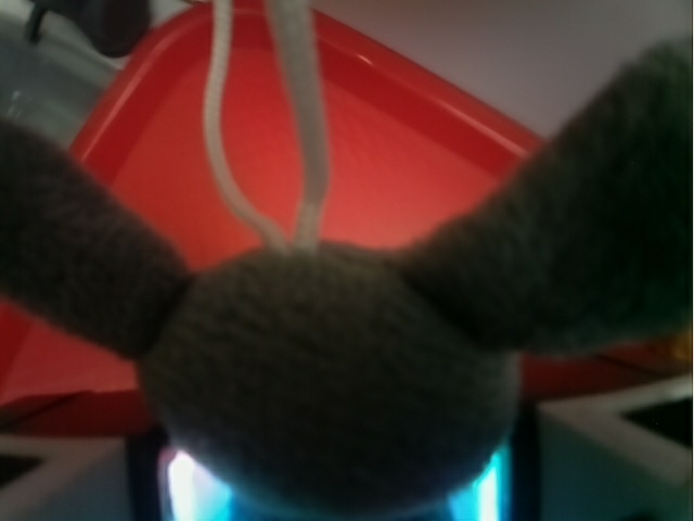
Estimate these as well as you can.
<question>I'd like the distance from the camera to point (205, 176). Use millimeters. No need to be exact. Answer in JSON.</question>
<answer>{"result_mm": 159}</answer>
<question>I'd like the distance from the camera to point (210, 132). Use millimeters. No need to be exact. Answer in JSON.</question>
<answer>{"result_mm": 159}</answer>
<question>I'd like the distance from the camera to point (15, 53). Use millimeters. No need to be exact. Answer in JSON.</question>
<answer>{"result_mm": 170}</answer>
